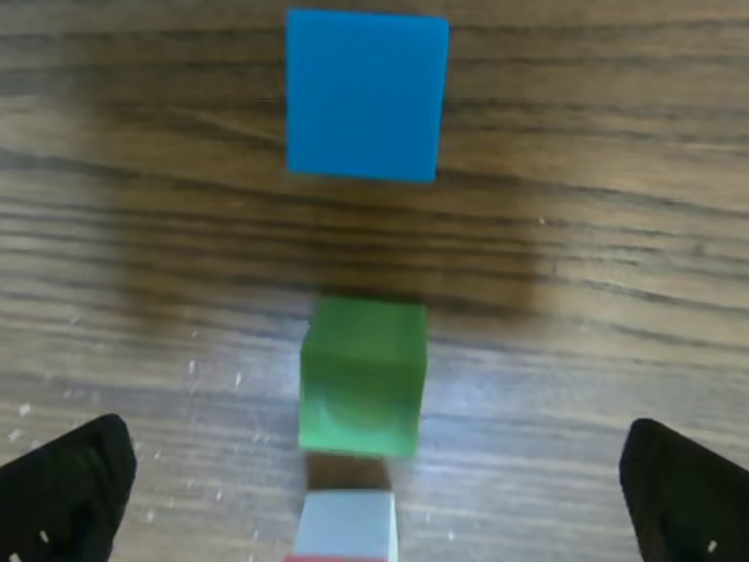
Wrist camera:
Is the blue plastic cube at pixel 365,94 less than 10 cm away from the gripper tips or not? yes
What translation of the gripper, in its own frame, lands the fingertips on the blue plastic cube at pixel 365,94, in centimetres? left 0.2 cm, up 6.2 cm, forward 1.7 cm
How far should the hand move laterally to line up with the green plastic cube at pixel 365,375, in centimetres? left 0.3 cm
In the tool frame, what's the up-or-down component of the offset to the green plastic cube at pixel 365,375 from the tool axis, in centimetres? up 0.9 cm
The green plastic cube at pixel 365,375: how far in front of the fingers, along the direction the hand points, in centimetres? 1.0 cm
